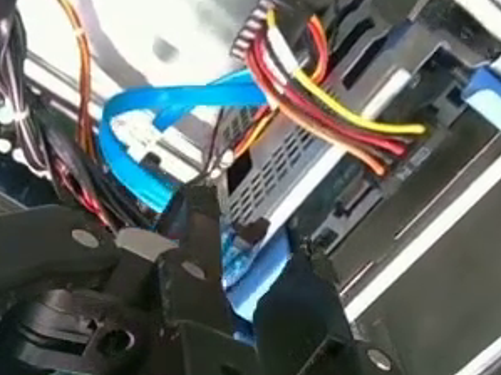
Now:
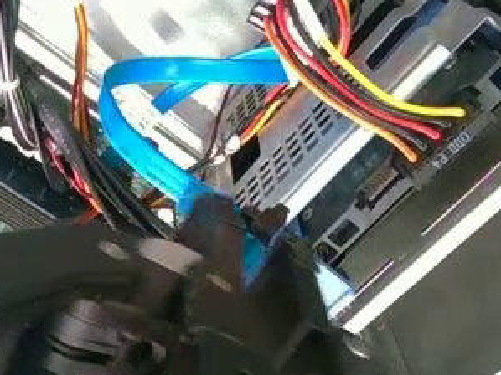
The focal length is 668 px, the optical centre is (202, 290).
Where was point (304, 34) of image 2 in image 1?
[278, 65]
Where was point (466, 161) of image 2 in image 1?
[428, 172]
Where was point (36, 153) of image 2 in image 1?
[46, 173]
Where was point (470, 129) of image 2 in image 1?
[429, 144]
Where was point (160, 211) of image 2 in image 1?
hidden
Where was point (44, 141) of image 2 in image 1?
[53, 162]
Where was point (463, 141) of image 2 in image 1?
[423, 155]
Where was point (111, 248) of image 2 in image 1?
moved
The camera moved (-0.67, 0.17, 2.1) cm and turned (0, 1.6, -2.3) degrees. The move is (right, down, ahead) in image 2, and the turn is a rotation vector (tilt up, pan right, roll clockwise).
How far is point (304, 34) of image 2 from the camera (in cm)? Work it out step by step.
Match in image 1: (278, 65)
Lens distortion: small
With the camera's turn undone = (278, 65) rotated by (0, -1.6, 2.3) degrees = (268, 69)
Shift in x = 268 - 304 = -36 px
Pixels from centre = 268 - 202 = 66 px
Depth = (focal length · move right - pixels from centre · move ahead) / shift = (668 · (-0.67) - 66 · 2.1) / (-36) = (-447.56 - 138.6) / (-36) = -586.16 / (-36) = 16.3 cm
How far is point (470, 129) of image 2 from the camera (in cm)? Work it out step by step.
Match in image 1: (429, 144)
Lens distortion: small
With the camera's turn undone = (429, 144) rotated by (0, -1.6, 2.3) degrees = (414, 154)
Shift in x = 414 - 470 = -56 px
Pixels from centre = 414 - 202 = 212 px
Depth = (focal length · move right - pixels from centre · move ahead) / shift = (668 · (-0.67) - 212 · 2.1) / (-56) = (-447.56 - 445.2) / (-56) = -892.76 / (-56) = 15.9 cm
